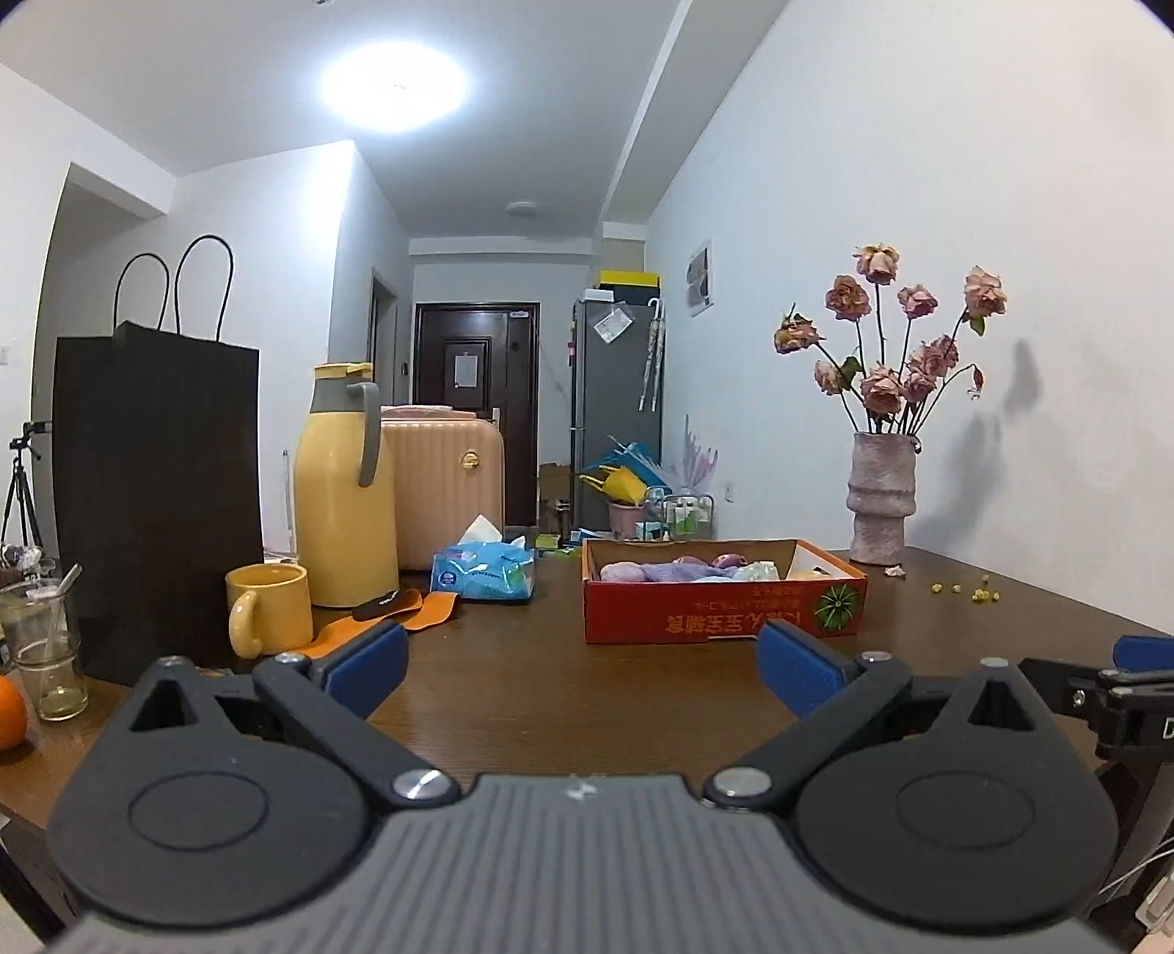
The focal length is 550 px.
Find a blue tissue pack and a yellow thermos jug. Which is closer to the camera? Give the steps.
Blue tissue pack: pixel (478, 571), depth ~ 70.6 cm
Yellow thermos jug: pixel (344, 481), depth ~ 63.0 cm
Comparison: 63.0 < 70.6
Closer: yellow thermos jug
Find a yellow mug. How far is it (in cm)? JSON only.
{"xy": [271, 621], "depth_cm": 47.8}
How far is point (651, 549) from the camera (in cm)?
79.3
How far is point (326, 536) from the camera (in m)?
0.63
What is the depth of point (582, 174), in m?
3.33
